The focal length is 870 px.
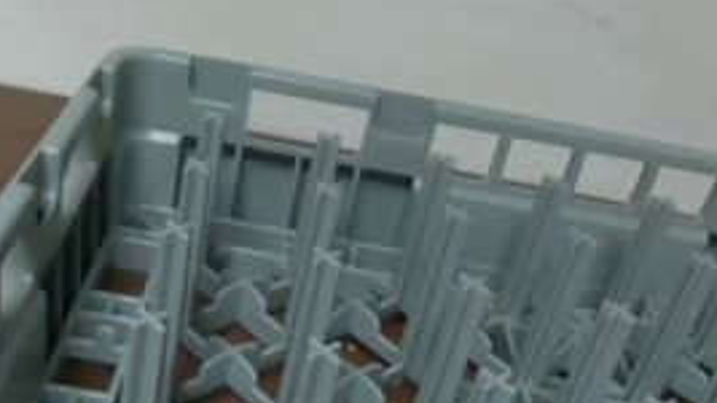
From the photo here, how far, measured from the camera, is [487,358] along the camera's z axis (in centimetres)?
40.7

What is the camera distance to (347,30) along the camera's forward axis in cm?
57.7

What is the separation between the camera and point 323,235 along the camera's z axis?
41.9 cm

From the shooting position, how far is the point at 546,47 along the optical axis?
582mm

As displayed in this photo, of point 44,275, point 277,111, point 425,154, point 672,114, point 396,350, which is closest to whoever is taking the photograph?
point 44,275

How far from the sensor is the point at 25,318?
11.81 inches

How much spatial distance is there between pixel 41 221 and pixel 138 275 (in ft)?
0.36

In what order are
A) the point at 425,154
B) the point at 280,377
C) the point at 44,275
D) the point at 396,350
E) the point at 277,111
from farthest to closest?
the point at 277,111 → the point at 425,154 → the point at 396,350 → the point at 280,377 → the point at 44,275

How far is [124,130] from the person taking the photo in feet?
1.37

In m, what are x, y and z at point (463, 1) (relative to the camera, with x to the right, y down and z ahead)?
(0.065, -0.126, 0.569)

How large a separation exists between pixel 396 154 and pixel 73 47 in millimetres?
267

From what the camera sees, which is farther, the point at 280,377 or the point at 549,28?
the point at 549,28

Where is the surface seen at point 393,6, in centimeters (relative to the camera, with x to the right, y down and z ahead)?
(2.1, -12.4, 57.0)

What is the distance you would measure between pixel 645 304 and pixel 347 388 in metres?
0.19

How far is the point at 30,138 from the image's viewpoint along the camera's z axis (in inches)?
21.11

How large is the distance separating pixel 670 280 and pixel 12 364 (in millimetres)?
334

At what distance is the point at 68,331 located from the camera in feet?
1.17

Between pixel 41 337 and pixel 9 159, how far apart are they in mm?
216

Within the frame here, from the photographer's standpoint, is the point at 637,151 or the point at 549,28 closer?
the point at 637,151

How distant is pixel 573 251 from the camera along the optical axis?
0.40 metres

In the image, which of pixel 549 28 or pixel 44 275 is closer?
pixel 44 275

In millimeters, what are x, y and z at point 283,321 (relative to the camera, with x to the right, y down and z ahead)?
(-36, 57, 410)
